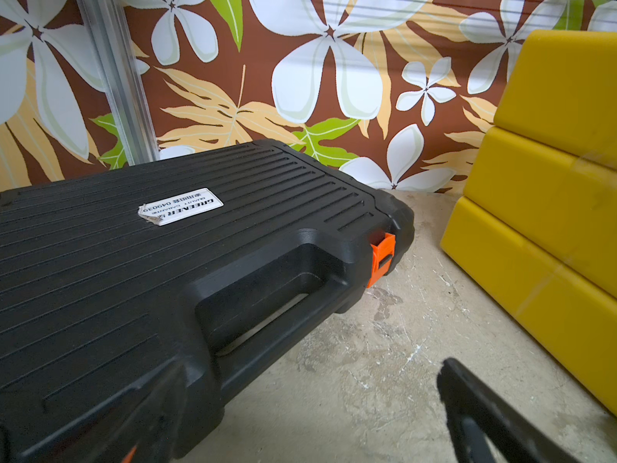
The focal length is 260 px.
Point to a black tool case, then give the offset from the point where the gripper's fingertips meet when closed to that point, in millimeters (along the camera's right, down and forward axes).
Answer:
(149, 280), offset (-107, -19, 77)

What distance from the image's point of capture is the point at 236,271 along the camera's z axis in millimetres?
190

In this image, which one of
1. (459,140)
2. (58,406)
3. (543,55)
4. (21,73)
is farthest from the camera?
(459,140)

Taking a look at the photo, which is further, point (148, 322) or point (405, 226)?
point (405, 226)

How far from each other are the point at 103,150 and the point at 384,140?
1.521ft

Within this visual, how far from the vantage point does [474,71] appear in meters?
0.40

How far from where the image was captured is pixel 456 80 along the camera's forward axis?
0.41 metres

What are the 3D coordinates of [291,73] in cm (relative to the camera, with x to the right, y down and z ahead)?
(-2.6, -23.8, 41.5)

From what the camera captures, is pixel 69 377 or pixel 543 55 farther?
pixel 543 55

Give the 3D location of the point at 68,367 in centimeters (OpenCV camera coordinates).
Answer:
(-11.4, 6.0, 12.7)

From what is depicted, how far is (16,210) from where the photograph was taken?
0.22 m

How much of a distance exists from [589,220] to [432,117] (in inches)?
12.19

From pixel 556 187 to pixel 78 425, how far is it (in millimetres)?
332

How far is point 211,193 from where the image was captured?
0.880 ft

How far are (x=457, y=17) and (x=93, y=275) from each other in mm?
517

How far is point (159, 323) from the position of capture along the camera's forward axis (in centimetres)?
14.8

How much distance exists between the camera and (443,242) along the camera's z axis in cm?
32.7

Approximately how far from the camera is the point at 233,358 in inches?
6.51
